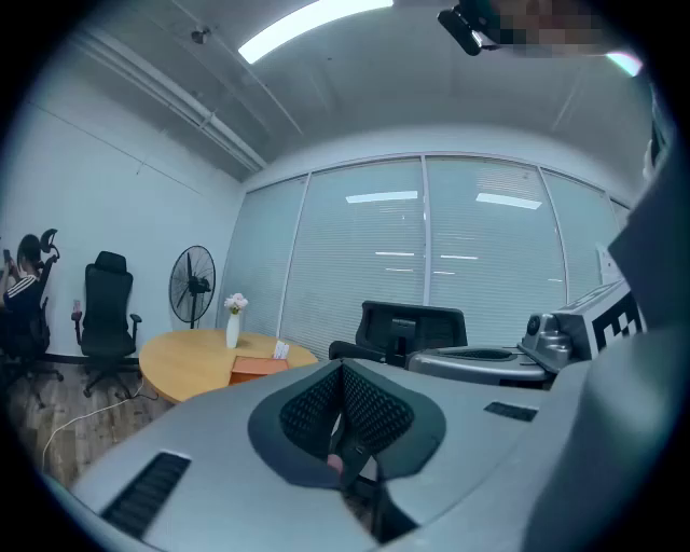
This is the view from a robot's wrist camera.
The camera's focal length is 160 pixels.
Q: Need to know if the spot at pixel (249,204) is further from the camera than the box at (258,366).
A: yes
